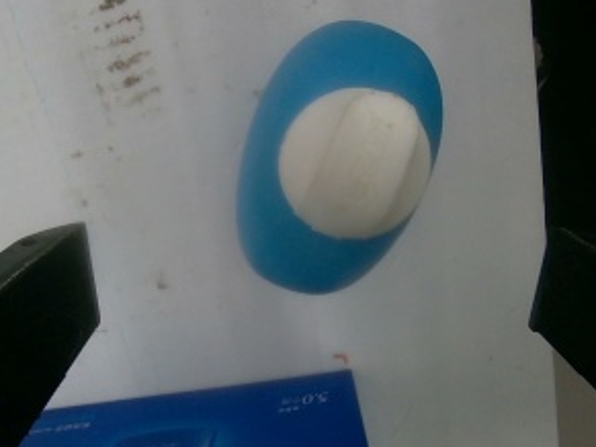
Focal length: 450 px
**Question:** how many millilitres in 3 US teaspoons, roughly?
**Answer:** About 15 mL, since a US teaspoon is roughly 5 mL.

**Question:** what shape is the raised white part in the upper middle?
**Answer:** It's roughly round, with a raised ridge running across it.

**Question:** From where this photo was taken, how far away is the surface at (498, 72) (metres)?
**Answer:** Approx. 0.270 m

**Question:** From the camera, how far is the spot @ (316, 255) (metres)?
**Answer:** Approx. 0.119 m

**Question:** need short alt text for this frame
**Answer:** Wrist-camera view of a blue and white rounded object between two black gripper fingers.

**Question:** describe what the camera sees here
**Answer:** A blue oval object with a round white ridged part sits on a scuffed white surface, with a dark blue printed item at the bottom and black gripper fingers at both sides.

